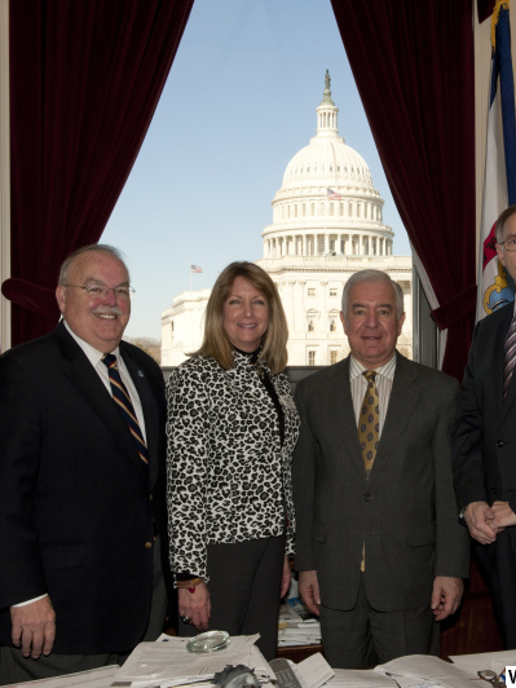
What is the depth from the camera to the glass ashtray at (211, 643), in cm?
159.9
